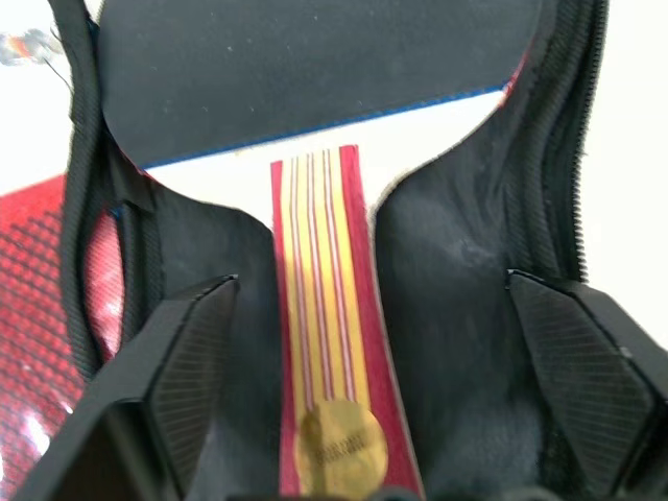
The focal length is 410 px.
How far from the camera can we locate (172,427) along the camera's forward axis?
66 millimetres

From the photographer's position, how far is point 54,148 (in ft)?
0.539

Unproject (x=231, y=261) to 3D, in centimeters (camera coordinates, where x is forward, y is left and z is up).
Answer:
(11.6, 2.7, -0.3)

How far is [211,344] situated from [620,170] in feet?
0.388

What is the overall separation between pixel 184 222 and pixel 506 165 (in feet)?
0.317

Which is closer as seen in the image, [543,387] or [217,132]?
[543,387]

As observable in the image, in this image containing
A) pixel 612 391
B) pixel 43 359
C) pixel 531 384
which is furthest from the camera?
pixel 43 359

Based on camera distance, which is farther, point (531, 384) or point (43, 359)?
point (43, 359)

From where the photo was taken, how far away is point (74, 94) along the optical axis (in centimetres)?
14.5

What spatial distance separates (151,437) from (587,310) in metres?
0.076

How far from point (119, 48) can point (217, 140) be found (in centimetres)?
5.9

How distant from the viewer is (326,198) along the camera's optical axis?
0.107 m

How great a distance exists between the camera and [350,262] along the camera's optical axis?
0.098 metres

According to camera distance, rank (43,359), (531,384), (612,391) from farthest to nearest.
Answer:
(43,359) > (531,384) > (612,391)

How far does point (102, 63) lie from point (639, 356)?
0.575 feet

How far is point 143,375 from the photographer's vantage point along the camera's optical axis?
2.43 inches

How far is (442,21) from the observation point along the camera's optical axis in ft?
0.385

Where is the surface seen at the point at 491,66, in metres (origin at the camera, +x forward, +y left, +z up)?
(0.110, -0.044, 0.050)

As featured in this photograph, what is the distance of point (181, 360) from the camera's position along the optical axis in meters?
0.069

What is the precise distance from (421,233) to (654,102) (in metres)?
0.080

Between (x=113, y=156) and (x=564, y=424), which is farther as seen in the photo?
(x=113, y=156)

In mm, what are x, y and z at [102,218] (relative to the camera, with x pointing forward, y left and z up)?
(138, 76, 11)

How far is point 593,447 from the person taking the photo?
73 millimetres
